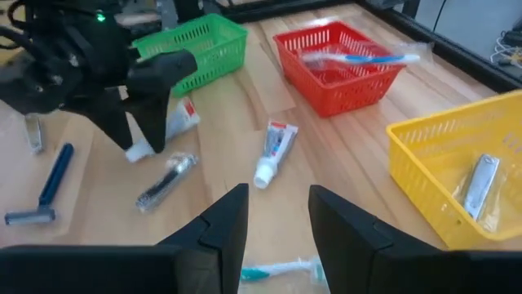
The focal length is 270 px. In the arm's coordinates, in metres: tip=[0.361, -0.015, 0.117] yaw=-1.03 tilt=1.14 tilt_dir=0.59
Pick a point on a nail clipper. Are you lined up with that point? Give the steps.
Nail clipper: at (479, 183)
Going straight down, the gripper lands at: (289, 293)
Error right in the image: about 0.178 m
Error up in the image: about 0.083 m
Image right, in the arm's axes = (cos(yaw), sin(yaw)) = (cos(-1.03), sin(-1.03)) = (0.515, -0.857)
Image up, in the arm's axes = (-sin(yaw), cos(yaw)) = (0.857, 0.515)
Move = error right * image right + error up * image up = 0.178 * (0.515, -0.857) + 0.083 * (0.857, 0.515) = (0.163, -0.110) m
New position = tip + move = (0.361, -0.015) + (0.163, -0.110) = (0.524, -0.125) m
Distance to move = sqrt(0.163^2 + (-0.110)^2) = 0.197 m
Lined up (within 0.02 m)? 0.197 >= 0.02, so no
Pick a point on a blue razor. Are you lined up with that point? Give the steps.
Blue razor: at (46, 189)
Going straight down, the gripper lands at: (289, 293)
Error right in the image: about -0.253 m
Error up in the image: about 0.103 m
Image right, in the arm's axes = (cos(yaw), sin(yaw)) = (cos(-1.03), sin(-1.03)) = (0.515, -0.857)
Image up, in the arm's axes = (-sin(yaw), cos(yaw)) = (0.857, 0.515)
Move = error right * image right + error up * image up = -0.253 * (0.515, -0.857) + 0.103 * (0.857, 0.515) = (-0.042, 0.270) m
New position = tip + move = (0.361, -0.015) + (-0.042, 0.270) = (0.319, 0.255) m
Distance to move = sqrt((-0.042)^2 + 0.270^2) = 0.273 m
Lined up (within 0.02 m)? 0.273 >= 0.02, so no
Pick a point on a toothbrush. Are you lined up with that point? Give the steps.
Toothbrush: at (367, 60)
Going straight down, the gripper lands at: (289, 293)
Error right in the image: about 0.115 m
Error up in the image: about 0.244 m
Image right, in the arm's axes = (cos(yaw), sin(yaw)) = (cos(-1.03), sin(-1.03)) = (0.515, -0.857)
Image up, in the arm's axes = (-sin(yaw), cos(yaw)) = (0.857, 0.515)
Move = error right * image right + error up * image up = 0.115 * (0.515, -0.857) + 0.244 * (0.857, 0.515) = (0.268, 0.027) m
New position = tip + move = (0.361, -0.015) + (0.268, 0.027) = (0.629, 0.012) m
Distance to move = sqrt(0.268^2 + 0.027^2) = 0.269 m
Lined up (within 0.02 m)? 0.269 >= 0.02, so no
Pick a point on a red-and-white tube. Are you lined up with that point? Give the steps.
Red-and-white tube: at (273, 151)
Going straight down, the gripper lands at: (289, 293)
Error right in the image: about -0.007 m
Error up in the image: about 0.132 m
Image right, in the arm's axes = (cos(yaw), sin(yaw)) = (cos(-1.03), sin(-1.03)) = (0.515, -0.857)
Image up, in the arm's axes = (-sin(yaw), cos(yaw)) = (0.857, 0.515)
Move = error right * image right + error up * image up = -0.007 * (0.515, -0.857) + 0.132 * (0.857, 0.515) = (0.110, 0.074) m
New position = tip + move = (0.361, -0.015) + (0.110, 0.074) = (0.471, 0.059) m
Distance to move = sqrt(0.110^2 + 0.074^2) = 0.133 m
Lined up (within 0.02 m)? 0.133 >= 0.02, so no
